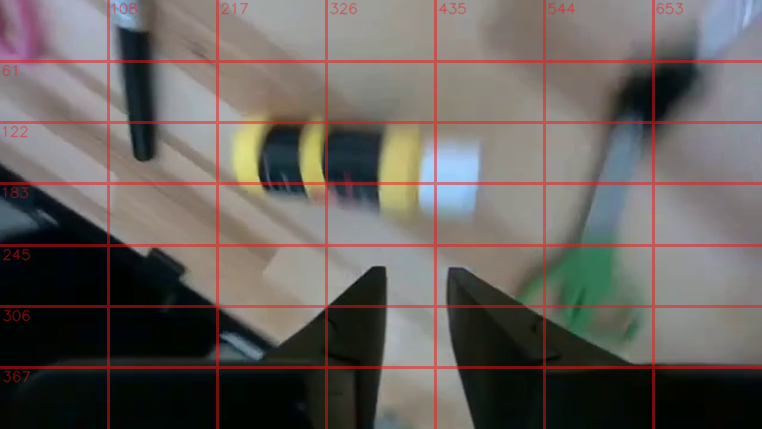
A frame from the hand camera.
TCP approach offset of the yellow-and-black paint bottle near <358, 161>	1.6 inches
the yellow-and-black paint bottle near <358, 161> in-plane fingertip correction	0.7 inches left, then 1.0 inches up
